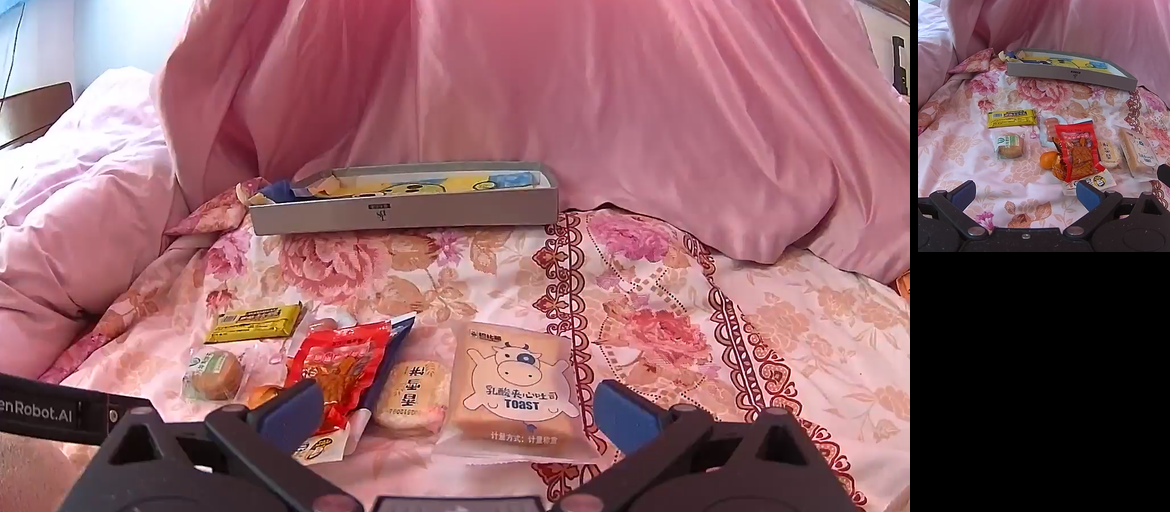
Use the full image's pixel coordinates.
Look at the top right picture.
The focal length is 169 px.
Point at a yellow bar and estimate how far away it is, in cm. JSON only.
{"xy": [1012, 118], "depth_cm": 37.2}
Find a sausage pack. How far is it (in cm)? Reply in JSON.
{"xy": [1050, 131], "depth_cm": 35.1}
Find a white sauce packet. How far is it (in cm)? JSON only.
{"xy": [1096, 181], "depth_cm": 23.3}
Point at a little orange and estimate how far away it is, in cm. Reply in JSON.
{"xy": [1048, 159], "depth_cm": 28.5}
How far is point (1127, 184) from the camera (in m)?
0.252
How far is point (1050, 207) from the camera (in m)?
0.231
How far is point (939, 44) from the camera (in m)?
0.360
